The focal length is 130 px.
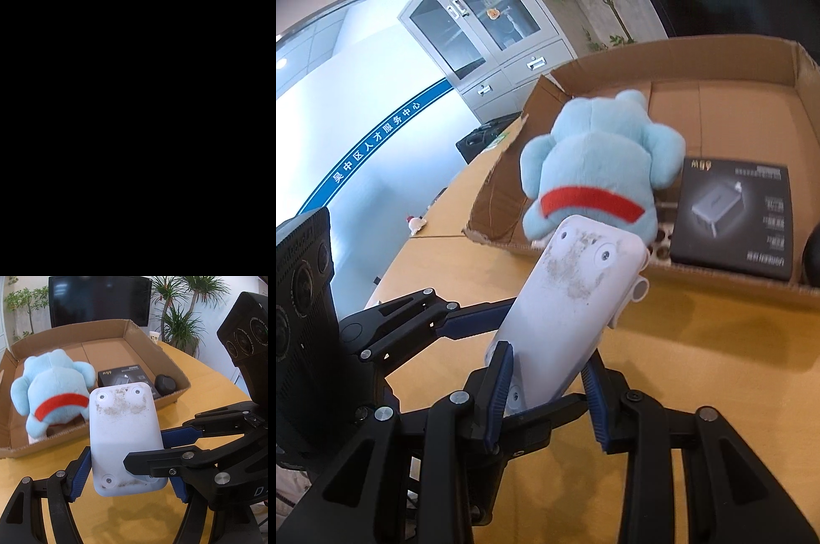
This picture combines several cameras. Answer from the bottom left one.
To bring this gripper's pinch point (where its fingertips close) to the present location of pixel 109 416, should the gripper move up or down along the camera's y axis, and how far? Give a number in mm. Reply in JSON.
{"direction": "up", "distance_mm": 29}

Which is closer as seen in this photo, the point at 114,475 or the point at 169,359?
the point at 114,475

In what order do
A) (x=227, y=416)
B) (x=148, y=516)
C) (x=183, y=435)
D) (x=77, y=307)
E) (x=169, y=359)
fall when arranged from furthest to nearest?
(x=77, y=307) → (x=169, y=359) → (x=148, y=516) → (x=183, y=435) → (x=227, y=416)

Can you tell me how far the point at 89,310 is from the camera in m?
0.899

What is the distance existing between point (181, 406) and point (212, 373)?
0.390 meters

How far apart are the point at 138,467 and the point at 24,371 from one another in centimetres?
27.1

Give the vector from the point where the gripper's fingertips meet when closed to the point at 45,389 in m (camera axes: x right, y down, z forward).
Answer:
(-0.134, -0.068, 0.037)

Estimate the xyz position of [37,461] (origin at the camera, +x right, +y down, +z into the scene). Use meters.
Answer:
(-0.187, 0.101, 0.179)

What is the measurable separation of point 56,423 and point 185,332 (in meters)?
1.652

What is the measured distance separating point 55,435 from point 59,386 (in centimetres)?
7.8

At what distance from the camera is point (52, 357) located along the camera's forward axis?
206mm

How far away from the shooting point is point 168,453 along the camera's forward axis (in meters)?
0.072

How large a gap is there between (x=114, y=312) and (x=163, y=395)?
4.156 feet

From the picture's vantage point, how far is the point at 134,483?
0.310 ft

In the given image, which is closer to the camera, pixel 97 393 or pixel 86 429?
pixel 97 393

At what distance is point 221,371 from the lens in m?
1.499

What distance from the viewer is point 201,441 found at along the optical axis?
0.853 feet

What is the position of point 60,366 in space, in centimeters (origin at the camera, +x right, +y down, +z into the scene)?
(-14.2, -8.5, 20.7)

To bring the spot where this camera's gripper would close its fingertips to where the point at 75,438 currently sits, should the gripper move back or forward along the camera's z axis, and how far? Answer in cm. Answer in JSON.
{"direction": "forward", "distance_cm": 9.1}

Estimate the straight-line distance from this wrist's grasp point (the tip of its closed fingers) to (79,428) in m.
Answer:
0.086

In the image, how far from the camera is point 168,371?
33.0 centimetres

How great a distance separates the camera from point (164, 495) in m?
0.175

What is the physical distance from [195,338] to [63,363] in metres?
1.860

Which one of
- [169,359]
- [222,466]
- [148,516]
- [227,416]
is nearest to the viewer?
[222,466]

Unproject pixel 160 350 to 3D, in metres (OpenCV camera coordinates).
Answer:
(0.078, -0.171, 0.334)

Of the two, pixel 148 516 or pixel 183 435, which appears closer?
pixel 183 435

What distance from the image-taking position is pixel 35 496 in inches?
2.03
